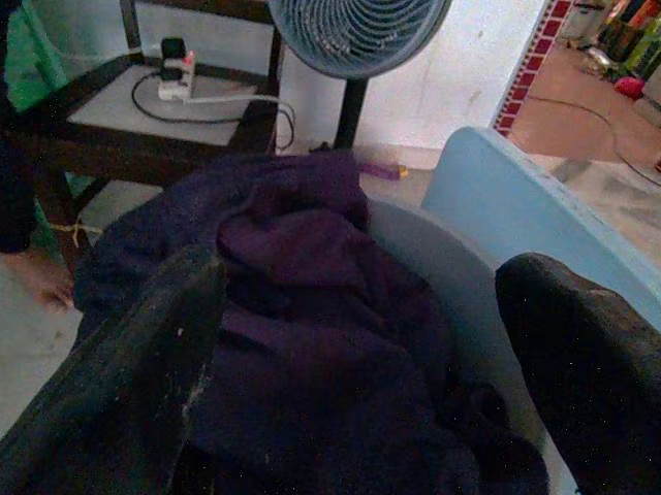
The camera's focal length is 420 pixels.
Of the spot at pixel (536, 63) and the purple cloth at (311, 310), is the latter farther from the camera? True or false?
False
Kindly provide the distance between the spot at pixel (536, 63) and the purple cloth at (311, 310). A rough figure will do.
They're about 1346 millimeters apart.
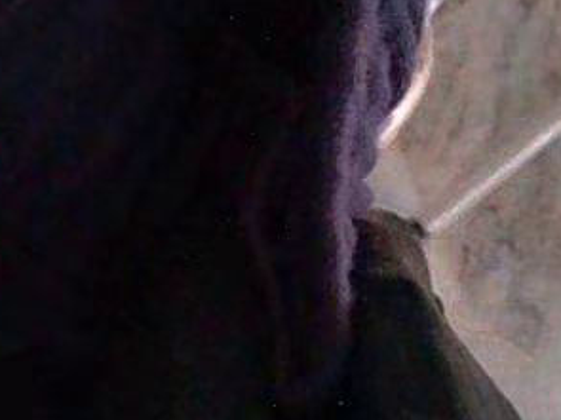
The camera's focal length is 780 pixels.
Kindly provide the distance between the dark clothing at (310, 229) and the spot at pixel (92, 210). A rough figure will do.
They're about 32 millimeters apart.
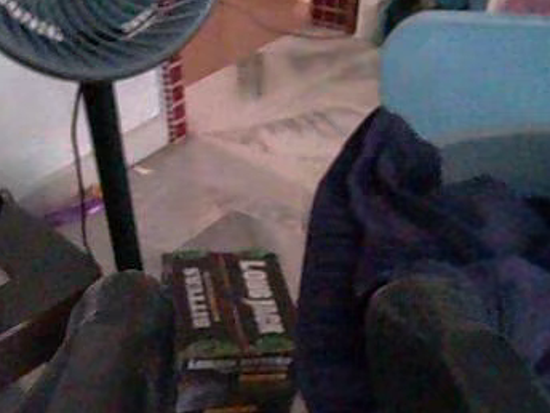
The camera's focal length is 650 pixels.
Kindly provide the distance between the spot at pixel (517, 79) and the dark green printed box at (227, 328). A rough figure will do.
They're about 571 millimeters apart.
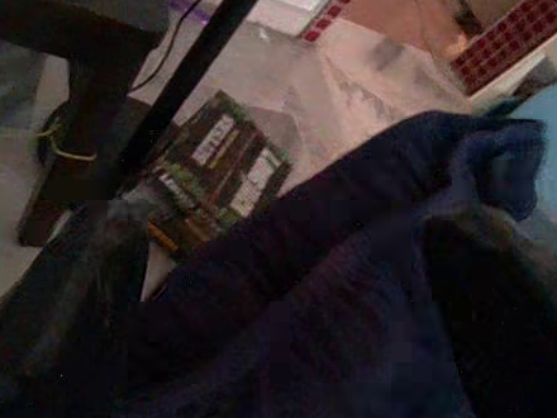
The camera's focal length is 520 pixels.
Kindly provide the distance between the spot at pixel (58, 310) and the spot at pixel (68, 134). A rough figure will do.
They're about 558 millimeters apart.
